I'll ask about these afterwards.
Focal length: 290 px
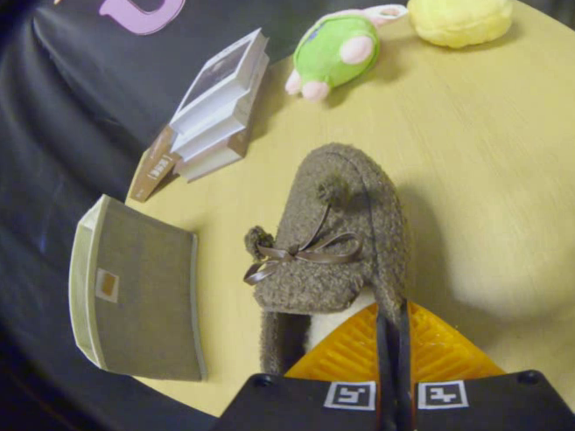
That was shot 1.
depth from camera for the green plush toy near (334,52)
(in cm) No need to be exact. Around 33 cm
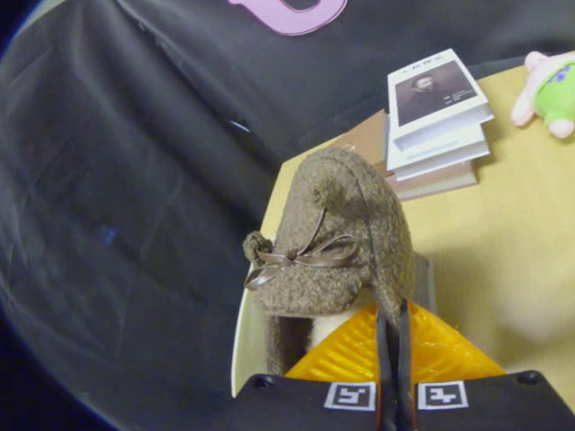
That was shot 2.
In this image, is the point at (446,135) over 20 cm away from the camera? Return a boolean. True
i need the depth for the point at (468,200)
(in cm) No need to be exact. Around 37 cm
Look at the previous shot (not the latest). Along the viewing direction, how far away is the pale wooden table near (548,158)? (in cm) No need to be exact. Around 18 cm
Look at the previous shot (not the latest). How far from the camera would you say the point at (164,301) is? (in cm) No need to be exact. Around 36 cm
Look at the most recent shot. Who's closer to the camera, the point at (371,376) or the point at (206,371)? The point at (371,376)
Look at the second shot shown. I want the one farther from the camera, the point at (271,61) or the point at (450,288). The point at (271,61)
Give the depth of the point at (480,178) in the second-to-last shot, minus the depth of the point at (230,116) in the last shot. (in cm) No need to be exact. -76 cm
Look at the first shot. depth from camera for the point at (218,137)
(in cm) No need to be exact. Around 46 cm
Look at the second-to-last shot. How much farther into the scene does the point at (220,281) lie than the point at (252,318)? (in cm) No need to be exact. Around 6 cm
